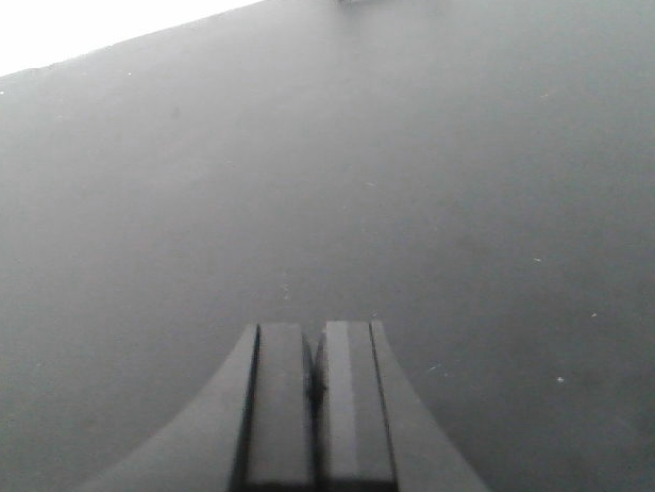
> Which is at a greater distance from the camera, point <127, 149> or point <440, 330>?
point <127, 149>
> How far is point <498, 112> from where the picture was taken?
about 15.5 inches
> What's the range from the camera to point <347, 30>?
about 23.5 inches
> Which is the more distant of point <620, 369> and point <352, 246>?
point <352, 246>
